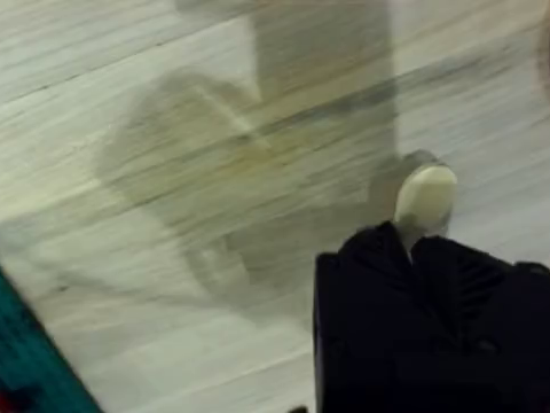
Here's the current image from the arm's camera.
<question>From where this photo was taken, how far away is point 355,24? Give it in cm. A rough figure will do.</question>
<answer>17 centimetres, roughly.</answer>
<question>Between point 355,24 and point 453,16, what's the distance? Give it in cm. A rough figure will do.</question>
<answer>The distance is about 4 centimetres.</answer>
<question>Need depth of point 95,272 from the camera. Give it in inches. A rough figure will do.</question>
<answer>The camera is 8 inches from point 95,272.</answer>
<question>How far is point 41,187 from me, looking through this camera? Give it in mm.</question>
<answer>About 195 millimetres from the camera.</answer>
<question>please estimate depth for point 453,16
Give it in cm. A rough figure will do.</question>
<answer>The depth is 18 centimetres.</answer>
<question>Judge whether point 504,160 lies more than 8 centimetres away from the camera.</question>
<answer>yes</answer>
